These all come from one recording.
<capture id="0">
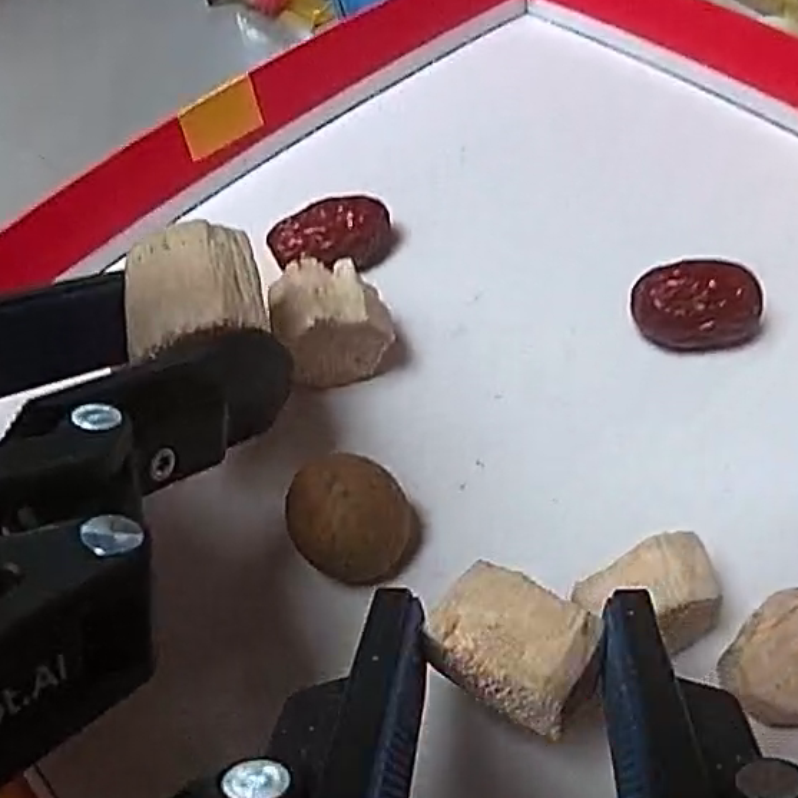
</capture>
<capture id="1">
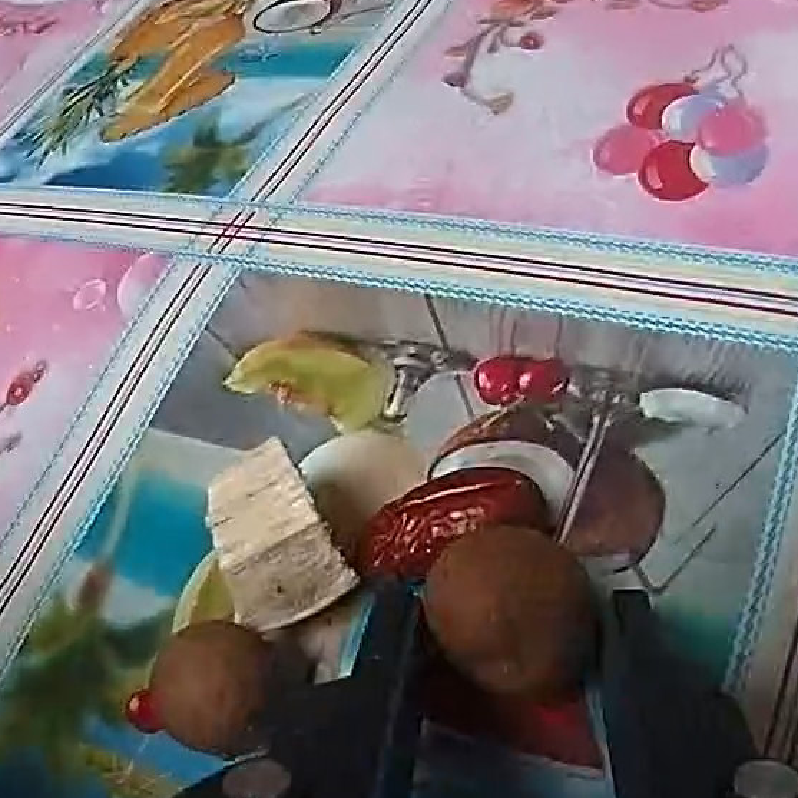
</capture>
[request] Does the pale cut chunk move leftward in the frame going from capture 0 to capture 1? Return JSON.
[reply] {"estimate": "yes"}
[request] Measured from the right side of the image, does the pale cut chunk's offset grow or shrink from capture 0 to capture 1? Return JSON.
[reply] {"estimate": "grow"}
